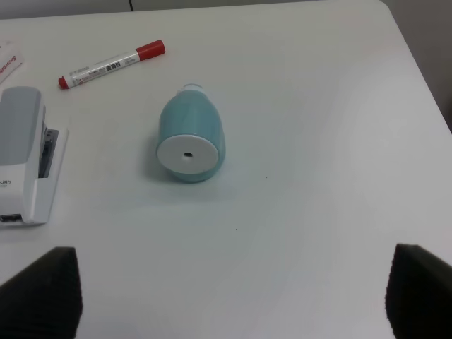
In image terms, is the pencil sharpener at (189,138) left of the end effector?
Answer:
yes
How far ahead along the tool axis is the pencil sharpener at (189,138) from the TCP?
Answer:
273 millimeters.
